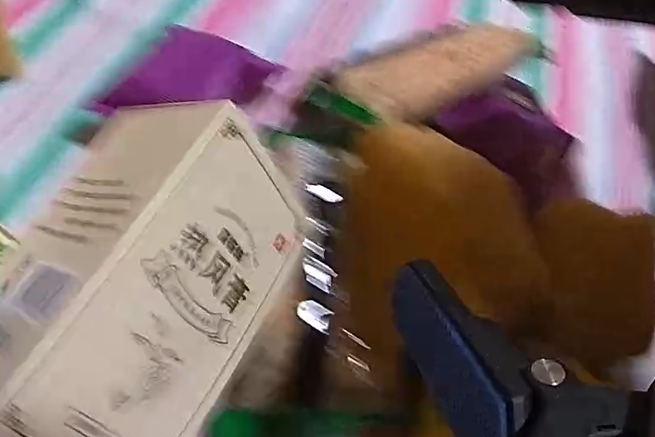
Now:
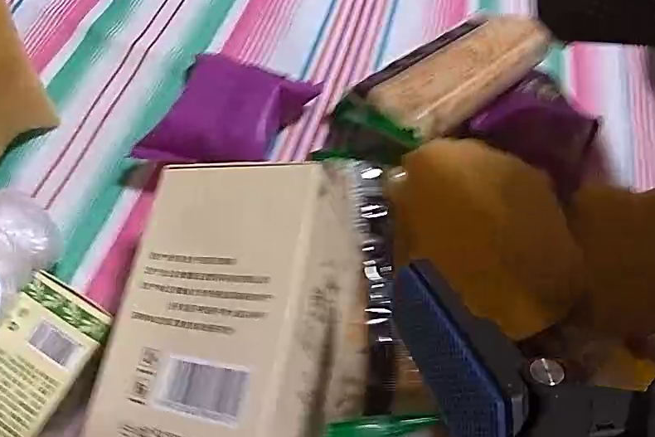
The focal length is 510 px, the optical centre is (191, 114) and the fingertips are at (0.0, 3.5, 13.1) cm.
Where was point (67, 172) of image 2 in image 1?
[21, 118]
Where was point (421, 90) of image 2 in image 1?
[390, 80]
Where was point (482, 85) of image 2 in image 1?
[454, 82]
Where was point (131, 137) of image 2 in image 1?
[90, 93]
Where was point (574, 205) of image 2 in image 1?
[542, 220]
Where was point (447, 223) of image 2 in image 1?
[404, 214]
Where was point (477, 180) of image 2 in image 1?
[440, 172]
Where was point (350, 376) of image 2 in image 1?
[276, 362]
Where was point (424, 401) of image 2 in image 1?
[363, 399]
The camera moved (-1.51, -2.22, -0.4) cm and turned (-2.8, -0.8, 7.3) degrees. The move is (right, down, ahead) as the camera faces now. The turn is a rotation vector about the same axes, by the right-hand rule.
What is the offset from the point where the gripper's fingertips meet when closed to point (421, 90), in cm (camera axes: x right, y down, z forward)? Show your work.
In image 1: (390, 80)
Lens distortion: large, but it mostly cancels out here
Without the rotation = (390, 80) rotated by (2.8, 0.8, -7.3) degrees = (392, 29)
Shift in y = 29 - 90 = -61 px
Pixels from centre = 29 - 114 = -85 px
Depth = (focal length × move down - pixels from centre × move ahead) / shift = (510 × (-2.22) - (-85) × (-0.4)) / (-61) = (-1132.2 - 34) / (-61) = -1166.2 / (-61) = 19.1 cm
Right of the camera ≈ 9.3 cm
Down from the camera ≈ -0.9 cm
From the fingertips = (right, down, depth) - fingertips = (9.3, -0.9, 19.1) - (0.0, 3.5, 13.1) = (9.3, -4.4, 6.0) cm
Between the fingers? no
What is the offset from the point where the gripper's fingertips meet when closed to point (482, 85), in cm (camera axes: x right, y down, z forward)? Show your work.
In image 1: (454, 82)
Lens distortion: large, but it mostly cancels out here
Without the rotation = (454, 82) rotated by (2.8, 0.8, -7.3) degrees = (457, 22)
Shift in y = 22 - 85 = -63 px
Pixels from centre = 22 - 114 = -92 px
Depth = (focal length × move down - pixels from centre × move ahead) / shift = (510 × (-2.22) - (-92) × (-0.4)) / (-63) = (-1132.2 - 36.8) / (-63) = -1169 / (-63) = 18.6 cm
Right of the camera ≈ 12.1 cm
Down from the camera ≈ -1.2 cm
From the fingertips = (right, down, depth) - fingertips = (12.1, -1.2, 18.6) - (0.0, 3.5, 13.1) = (12.1, -4.7, 5.5) cm
Between the fingers? no
